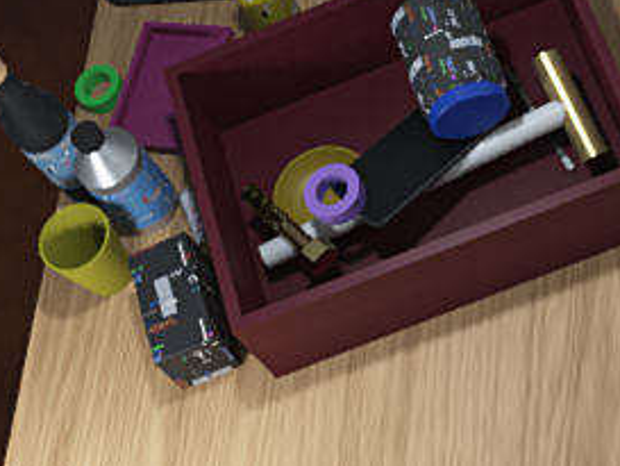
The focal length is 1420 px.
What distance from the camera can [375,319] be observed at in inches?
51.26

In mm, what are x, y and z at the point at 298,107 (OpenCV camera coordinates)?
(-12, -129, 1479)

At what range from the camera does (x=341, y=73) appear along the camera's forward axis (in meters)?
1.46

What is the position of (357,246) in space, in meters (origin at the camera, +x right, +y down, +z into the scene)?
(0.047, 0.013, 1.386)

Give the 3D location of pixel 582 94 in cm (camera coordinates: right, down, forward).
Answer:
(26.7, -13.6, 138.3)

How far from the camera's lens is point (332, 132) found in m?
1.45

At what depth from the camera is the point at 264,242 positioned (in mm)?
1421

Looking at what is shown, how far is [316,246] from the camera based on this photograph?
133.0 centimetres

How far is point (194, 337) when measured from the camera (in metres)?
1.32

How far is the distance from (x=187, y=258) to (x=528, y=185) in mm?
333

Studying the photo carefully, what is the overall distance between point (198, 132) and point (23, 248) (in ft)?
4.03

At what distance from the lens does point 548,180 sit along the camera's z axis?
4.441 feet

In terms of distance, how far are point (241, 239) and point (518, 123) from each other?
0.29 metres

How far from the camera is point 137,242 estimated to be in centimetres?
147.1

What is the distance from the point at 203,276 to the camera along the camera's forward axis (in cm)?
136.6
